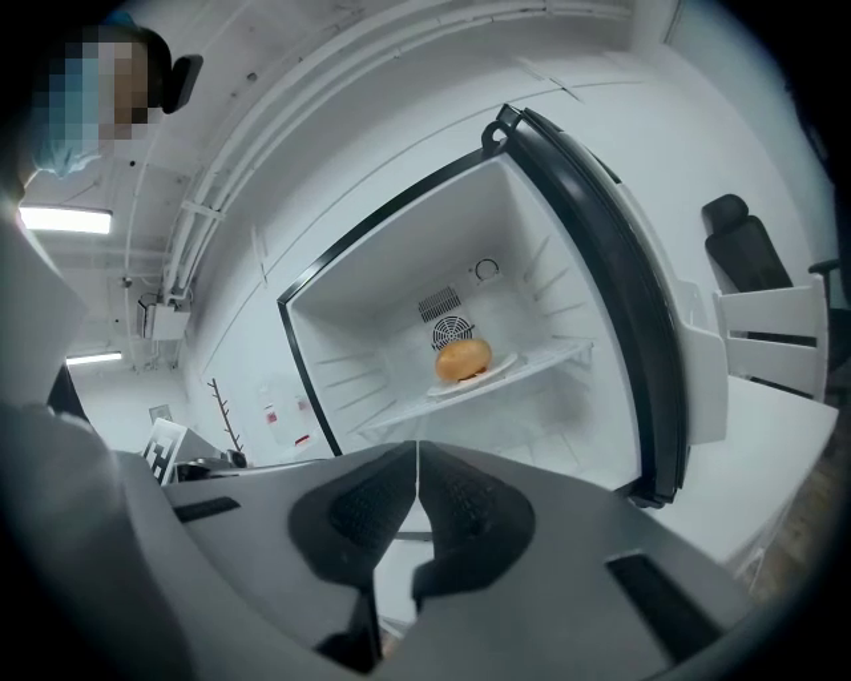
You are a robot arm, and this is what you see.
The food is roughly 2.2 inches across.
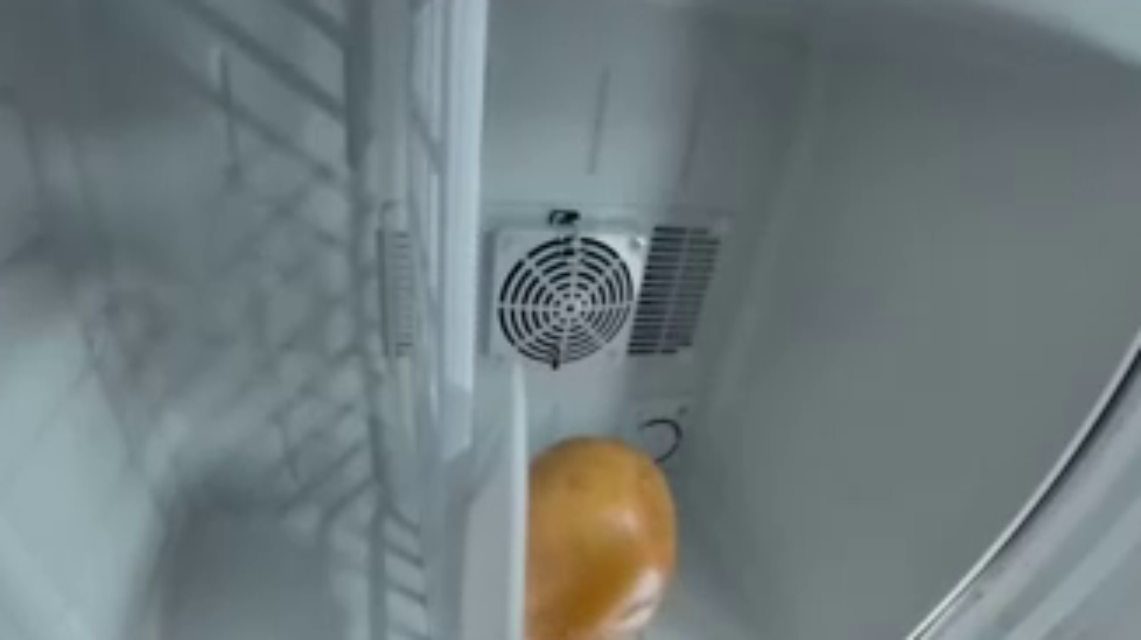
The round fan grille is roughly 3.2 inches across.
